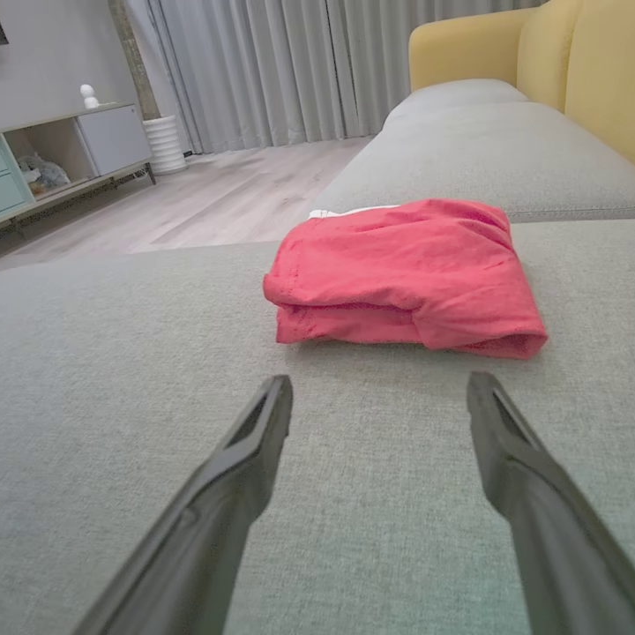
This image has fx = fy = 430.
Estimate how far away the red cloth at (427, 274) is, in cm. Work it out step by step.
Real span ≈ 15.6 cm
Edges: (273, 265), (526, 281)
Span in the image = √((526 − 273)² + (281 − 265)²) = 254 px
Depth = focal length × real span ÷ span in the image = 430 × 15.6 ÷ 254 = 26.4 cm
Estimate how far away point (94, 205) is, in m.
2.561
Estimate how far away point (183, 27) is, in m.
3.240
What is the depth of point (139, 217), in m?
2.193
